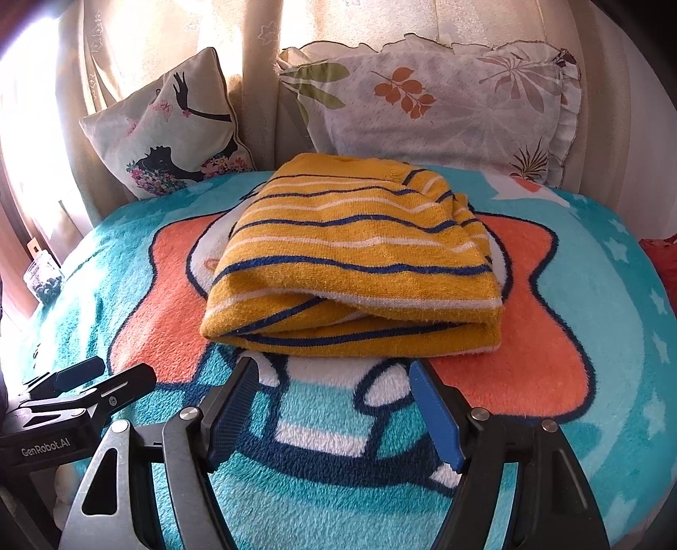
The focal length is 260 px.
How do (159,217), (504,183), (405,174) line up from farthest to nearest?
(159,217) > (504,183) > (405,174)

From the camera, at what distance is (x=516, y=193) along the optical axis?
29.2 centimetres

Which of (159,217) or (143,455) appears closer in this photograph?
(143,455)

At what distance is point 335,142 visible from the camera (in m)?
0.37

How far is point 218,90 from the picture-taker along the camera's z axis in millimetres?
276

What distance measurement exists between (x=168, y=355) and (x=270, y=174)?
337mm

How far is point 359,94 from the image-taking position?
286mm

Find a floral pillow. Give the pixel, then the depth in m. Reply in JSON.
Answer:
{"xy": [444, 105], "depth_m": 0.269}

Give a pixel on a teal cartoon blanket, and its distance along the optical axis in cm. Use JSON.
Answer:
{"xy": [126, 296], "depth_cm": 24.0}

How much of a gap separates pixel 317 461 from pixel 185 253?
0.27 metres

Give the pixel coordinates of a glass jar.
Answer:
[42,275]

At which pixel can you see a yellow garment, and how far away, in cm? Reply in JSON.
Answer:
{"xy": [355, 262], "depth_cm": 15.1}

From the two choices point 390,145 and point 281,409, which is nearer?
point 281,409

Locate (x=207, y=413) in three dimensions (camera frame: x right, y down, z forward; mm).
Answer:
(-43, 41, 72)

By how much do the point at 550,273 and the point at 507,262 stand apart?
0.05 meters

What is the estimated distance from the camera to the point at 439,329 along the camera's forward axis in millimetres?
149

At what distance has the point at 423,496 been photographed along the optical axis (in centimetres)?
10.1

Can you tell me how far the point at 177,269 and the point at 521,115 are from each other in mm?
504

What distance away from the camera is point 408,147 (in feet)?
1.11

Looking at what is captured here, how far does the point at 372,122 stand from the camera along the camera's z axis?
31.7 centimetres

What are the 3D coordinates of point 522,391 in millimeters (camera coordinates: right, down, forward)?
(124, 67, 130)
